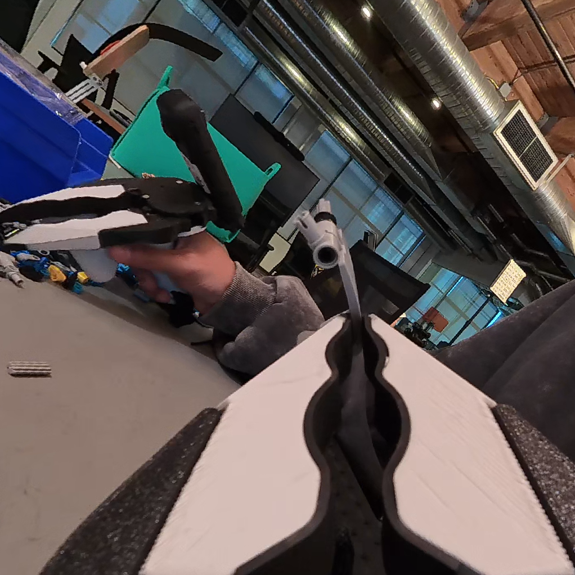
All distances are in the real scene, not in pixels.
How far off is the spot at (261, 516) from the spot at (144, 358)?
Answer: About 34.7 cm.
How far off is the spot at (308, 552) from the spot at (204, 442)?
Answer: About 3.1 cm.
How far off is the spot at (55, 176) from the spot at (66, 381)?
Answer: About 28.6 cm.
Of the two, the spot at (144, 358) and the spot at (204, 442), which one is farther back?
Answer: The spot at (144, 358).
How far does the camera sit from the spot at (211, 414)?
Answer: About 9.4 cm.
i need the depth for the spot at (66, 381)
Answer: About 29.6 cm.
is the spot at (308, 552) behind the spot at (55, 176) depth-wise
Answer: No.
Can you tell how far the spot at (261, 516) is from the camera?
Answer: About 6.8 cm.
